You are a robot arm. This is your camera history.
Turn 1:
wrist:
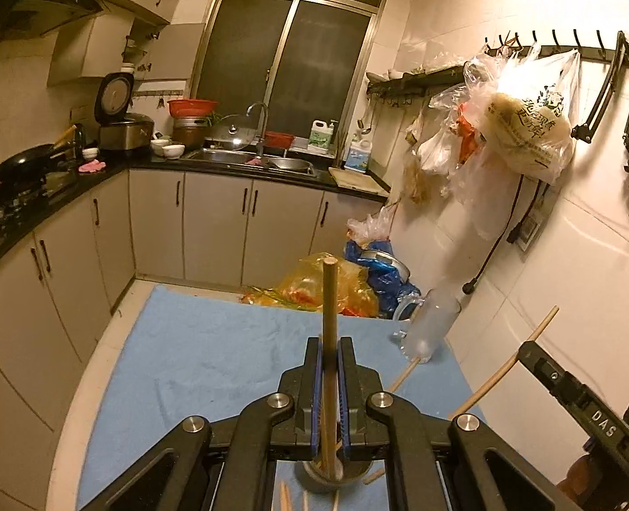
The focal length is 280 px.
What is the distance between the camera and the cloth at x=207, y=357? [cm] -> 43.4 cm
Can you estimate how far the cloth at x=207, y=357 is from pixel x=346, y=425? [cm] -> 43.6 cm
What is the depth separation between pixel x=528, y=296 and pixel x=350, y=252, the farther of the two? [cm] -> 59.1 cm
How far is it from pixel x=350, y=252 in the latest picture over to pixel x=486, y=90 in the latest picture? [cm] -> 78.6 cm
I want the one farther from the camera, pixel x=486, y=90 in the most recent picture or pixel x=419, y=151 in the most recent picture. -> pixel x=419, y=151 in the most recent picture
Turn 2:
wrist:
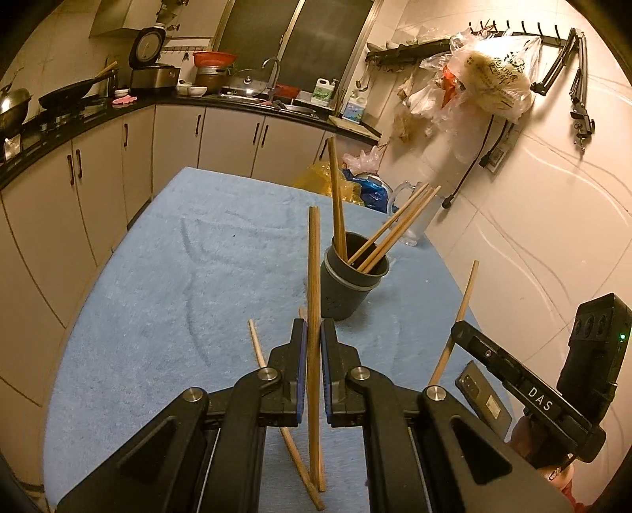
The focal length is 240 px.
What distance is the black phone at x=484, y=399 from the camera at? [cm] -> 28.0 cm
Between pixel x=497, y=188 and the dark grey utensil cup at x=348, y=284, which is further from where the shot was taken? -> pixel x=497, y=188
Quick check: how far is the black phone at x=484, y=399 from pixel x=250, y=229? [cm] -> 50.7 cm
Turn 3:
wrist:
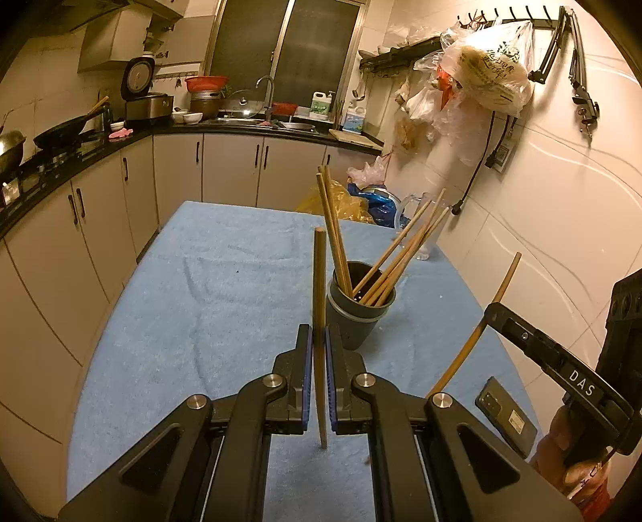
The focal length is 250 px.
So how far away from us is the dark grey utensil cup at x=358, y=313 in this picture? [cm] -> 27.2 cm
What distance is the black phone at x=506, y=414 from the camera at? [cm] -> 25.3 cm
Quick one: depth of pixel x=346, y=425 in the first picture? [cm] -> 6.7 cm
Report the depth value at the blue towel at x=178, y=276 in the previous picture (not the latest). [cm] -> 29.5 cm
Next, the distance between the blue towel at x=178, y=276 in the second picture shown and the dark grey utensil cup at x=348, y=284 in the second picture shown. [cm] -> 22.6 cm
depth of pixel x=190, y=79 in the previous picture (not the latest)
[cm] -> 125.8 cm
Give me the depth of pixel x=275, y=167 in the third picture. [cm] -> 136.2 cm
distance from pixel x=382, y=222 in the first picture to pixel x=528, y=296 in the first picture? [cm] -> 78.7 cm
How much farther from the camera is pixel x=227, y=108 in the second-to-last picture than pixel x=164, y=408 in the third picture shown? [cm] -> 92.6 cm
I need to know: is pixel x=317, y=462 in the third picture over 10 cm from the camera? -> yes
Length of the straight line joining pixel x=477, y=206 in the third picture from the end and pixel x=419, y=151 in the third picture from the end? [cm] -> 37.4 cm
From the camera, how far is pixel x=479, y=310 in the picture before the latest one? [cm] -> 56.5 cm
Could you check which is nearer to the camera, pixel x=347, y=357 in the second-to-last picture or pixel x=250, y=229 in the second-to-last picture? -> pixel x=347, y=357 in the second-to-last picture
